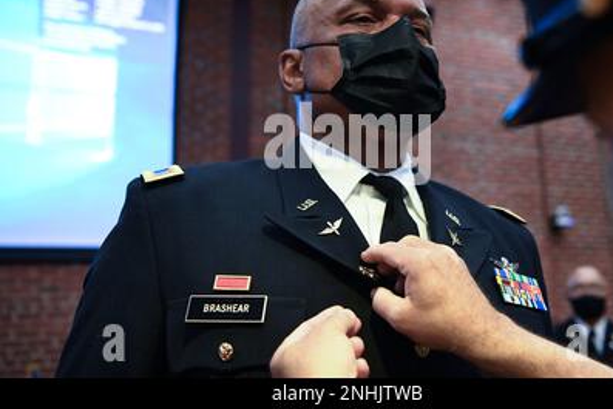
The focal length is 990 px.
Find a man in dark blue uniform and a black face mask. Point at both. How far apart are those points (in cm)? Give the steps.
Man in dark blue uniform: at (298, 223), depth ≈ 117.2 cm
Black face mask: at (388, 73), depth ≈ 127.7 cm
Difference in the image plane ≈ 21.7 cm
Depth difference = 127.7 − 117.2 = 10.5 cm
Distance = √(difference in the image plane² + depth difference²) = √(21.7² + 10.5²) = 24.1 cm
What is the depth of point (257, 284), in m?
1.132
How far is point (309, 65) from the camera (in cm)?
133.4
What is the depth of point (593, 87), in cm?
85.0
